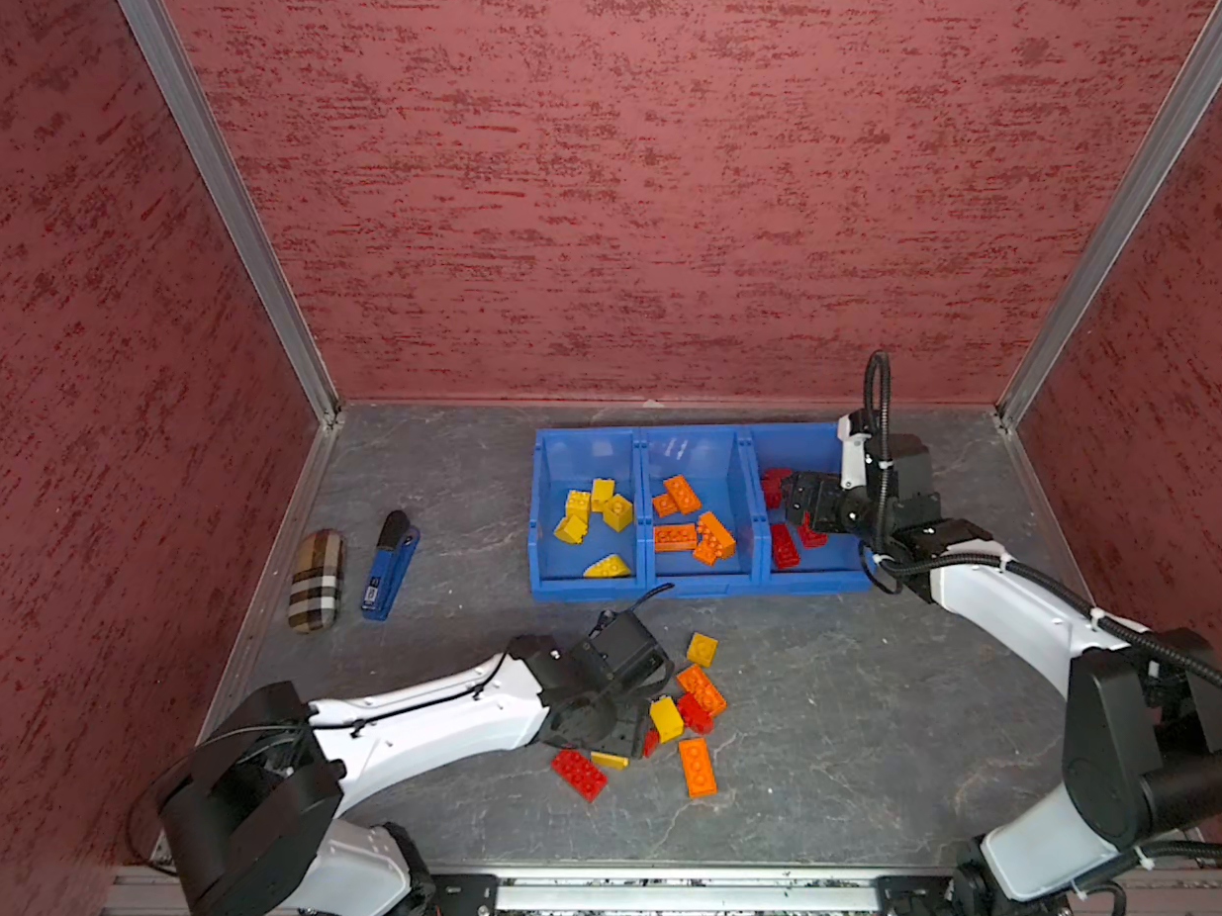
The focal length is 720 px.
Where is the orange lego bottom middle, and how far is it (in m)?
(697, 760), 0.857 m
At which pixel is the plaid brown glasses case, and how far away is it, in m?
(319, 561), 1.002 m
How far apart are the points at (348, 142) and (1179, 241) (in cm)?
105.3
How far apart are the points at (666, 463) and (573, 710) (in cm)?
60.6
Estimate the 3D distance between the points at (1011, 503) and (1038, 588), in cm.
60.8
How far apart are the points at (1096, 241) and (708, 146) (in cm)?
56.4
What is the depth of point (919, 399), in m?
1.270
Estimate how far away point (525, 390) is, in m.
1.260
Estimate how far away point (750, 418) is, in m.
1.252
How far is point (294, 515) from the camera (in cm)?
115.8
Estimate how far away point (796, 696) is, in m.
0.917
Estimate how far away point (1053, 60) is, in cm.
83.4
